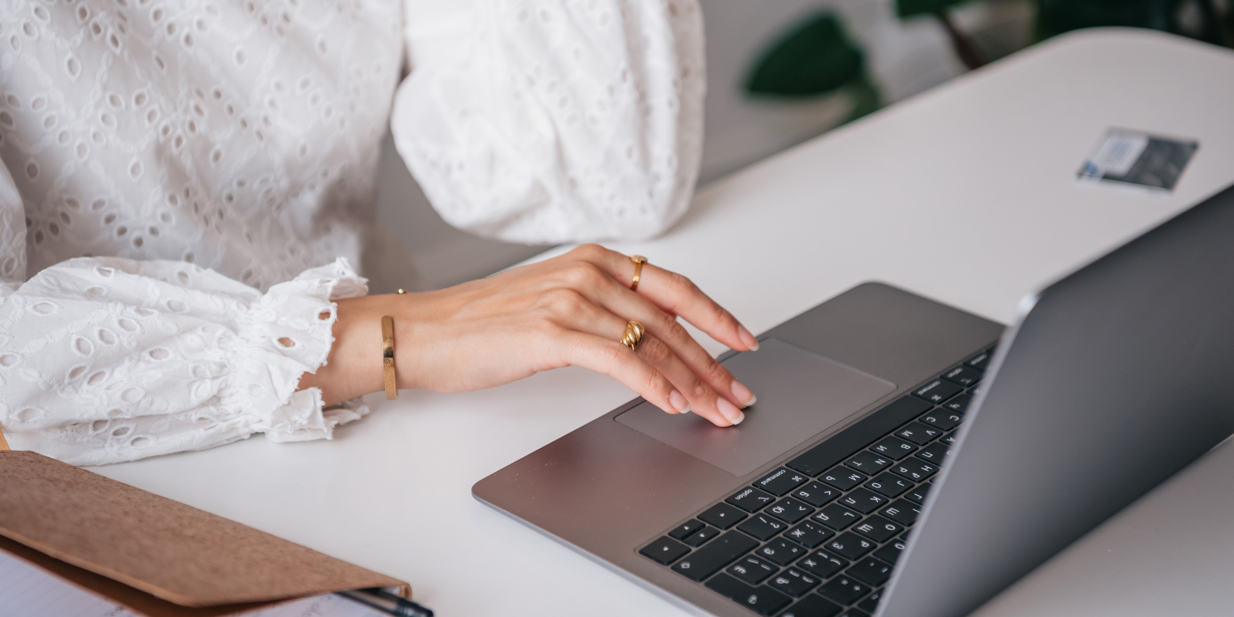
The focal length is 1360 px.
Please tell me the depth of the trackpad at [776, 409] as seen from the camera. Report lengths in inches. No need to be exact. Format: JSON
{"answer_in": 26}

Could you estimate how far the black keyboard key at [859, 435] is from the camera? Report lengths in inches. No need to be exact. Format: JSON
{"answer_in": 25}

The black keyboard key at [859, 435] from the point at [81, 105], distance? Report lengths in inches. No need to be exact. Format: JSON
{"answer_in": 18}

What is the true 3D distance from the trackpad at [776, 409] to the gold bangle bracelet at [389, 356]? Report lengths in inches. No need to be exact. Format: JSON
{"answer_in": 8}

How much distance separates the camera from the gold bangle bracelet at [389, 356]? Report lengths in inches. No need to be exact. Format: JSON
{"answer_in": 27}

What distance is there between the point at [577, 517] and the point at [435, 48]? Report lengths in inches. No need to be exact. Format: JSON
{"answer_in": 17}

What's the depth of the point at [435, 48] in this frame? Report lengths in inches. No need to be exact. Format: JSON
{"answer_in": 36}

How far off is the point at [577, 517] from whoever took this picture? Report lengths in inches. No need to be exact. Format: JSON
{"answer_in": 23}

